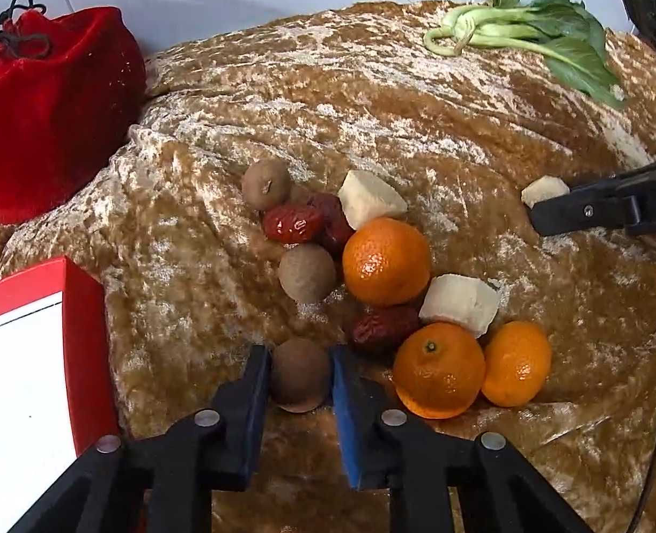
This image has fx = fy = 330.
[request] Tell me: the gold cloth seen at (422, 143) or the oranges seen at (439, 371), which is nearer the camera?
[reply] The oranges.
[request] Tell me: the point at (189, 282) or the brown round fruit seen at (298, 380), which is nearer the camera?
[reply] The brown round fruit seen at (298, 380).
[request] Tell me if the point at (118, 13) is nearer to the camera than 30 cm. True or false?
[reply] True.
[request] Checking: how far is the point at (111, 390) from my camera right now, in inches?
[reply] 4.0 in.
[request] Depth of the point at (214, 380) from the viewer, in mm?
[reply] 111 mm.
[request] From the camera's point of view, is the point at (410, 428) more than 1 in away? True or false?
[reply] True.
